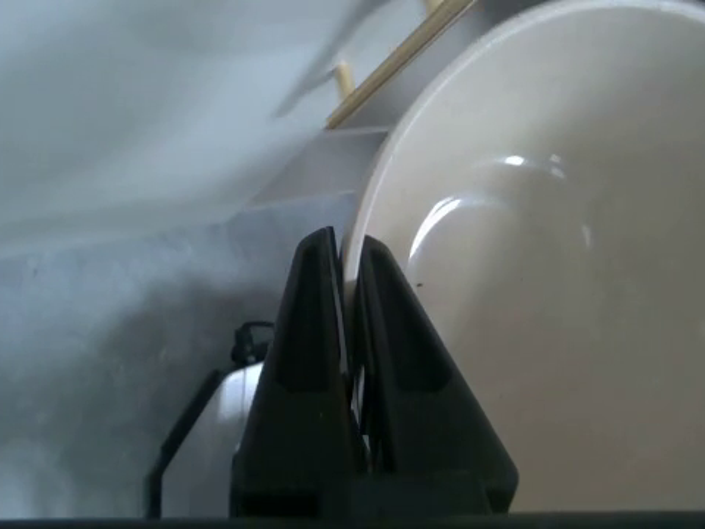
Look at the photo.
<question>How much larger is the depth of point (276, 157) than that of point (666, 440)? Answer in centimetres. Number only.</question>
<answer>30.8</answer>
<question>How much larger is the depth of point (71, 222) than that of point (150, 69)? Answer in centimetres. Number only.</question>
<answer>25.9</answer>
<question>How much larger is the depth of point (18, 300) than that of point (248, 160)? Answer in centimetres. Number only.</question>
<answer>21.1</answer>
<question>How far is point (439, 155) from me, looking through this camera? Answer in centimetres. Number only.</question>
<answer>14.8</answer>
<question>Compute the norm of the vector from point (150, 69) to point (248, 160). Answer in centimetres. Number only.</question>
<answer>21.8</answer>
